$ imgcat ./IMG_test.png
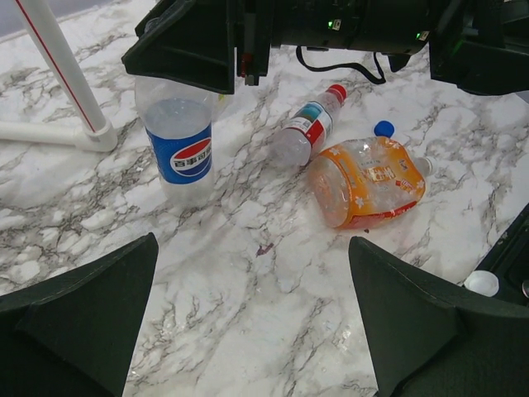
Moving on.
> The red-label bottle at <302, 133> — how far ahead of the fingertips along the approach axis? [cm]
26.0
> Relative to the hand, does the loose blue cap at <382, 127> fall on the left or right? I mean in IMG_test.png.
right
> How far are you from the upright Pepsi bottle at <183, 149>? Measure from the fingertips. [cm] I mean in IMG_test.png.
18.7
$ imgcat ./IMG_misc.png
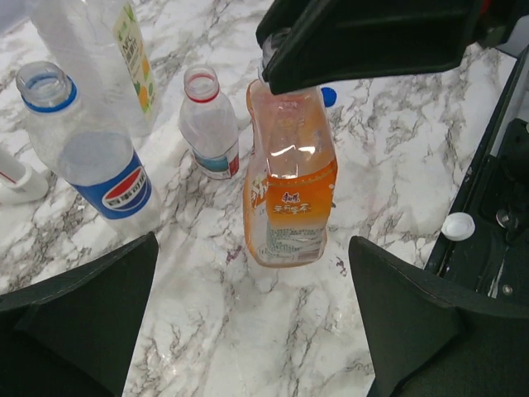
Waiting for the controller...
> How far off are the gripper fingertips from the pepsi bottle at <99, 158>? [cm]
16.4
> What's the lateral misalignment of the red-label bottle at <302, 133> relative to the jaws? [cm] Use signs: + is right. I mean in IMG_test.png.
+5.3
